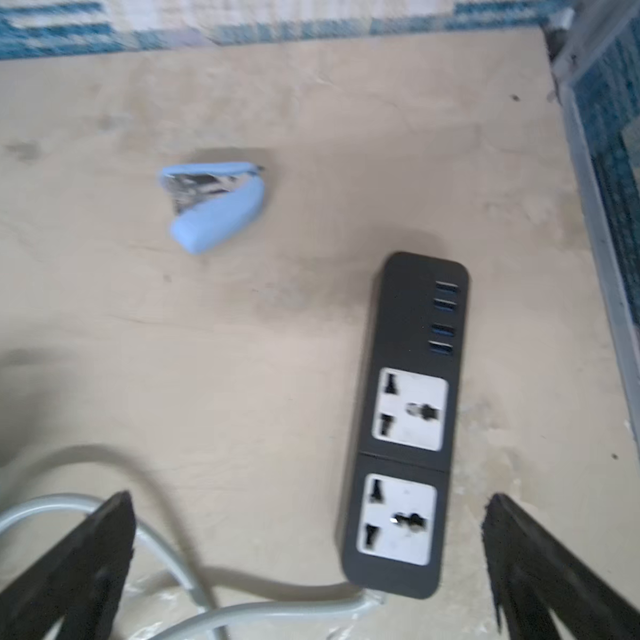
Operator: Knock the black strip at [408, 422] into the light blue stapler at [214, 204]: which way does the light blue stapler at [214, 204] go on camera, right or left?
Robot: left
Operator: In a pixel editor, which arrow, right or left, would you hold to drag a marker placed on the light blue stapler at [214, 204] over to the black strip at [408, 422]?
Robot: right
Operator: With a gradient filter shading the lower part of the frame, which of the light blue stapler at [214, 204] or the black strip at [408, 422] receives heavier shading?
Robot: the black strip
